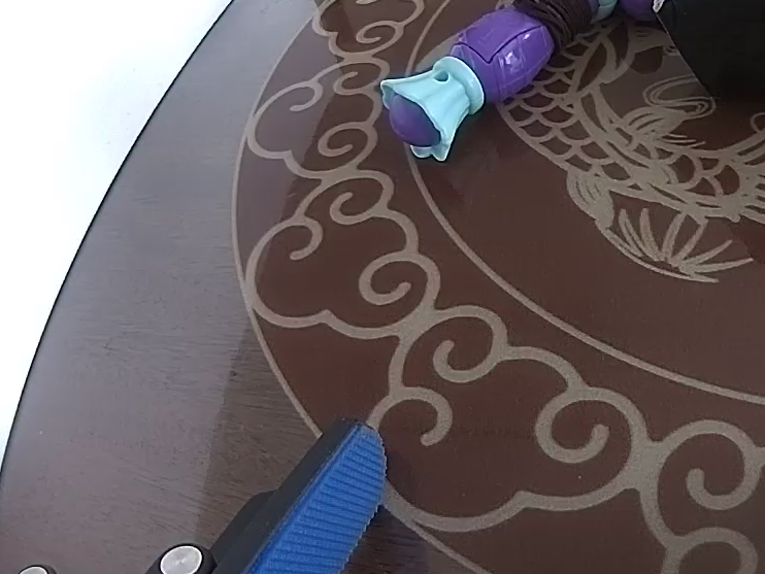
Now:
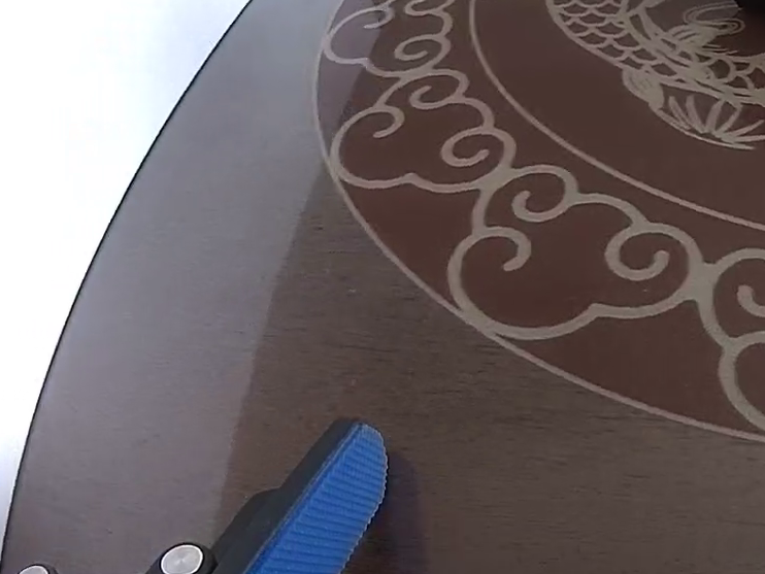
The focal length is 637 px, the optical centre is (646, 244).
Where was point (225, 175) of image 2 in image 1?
[146, 294]
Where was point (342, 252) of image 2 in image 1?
[257, 406]
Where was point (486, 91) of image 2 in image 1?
[411, 201]
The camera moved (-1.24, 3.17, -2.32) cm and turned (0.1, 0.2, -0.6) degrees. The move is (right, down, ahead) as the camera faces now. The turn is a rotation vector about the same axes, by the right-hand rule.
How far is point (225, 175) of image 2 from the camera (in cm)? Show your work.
Match in image 1: (146, 294)
Lens distortion: too large to triangulate
Depth ≈ 15.2 cm
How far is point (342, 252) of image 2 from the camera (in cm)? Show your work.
Match in image 1: (257, 406)
Lens distortion: too large to triangulate
Depth ≈ 13.6 cm
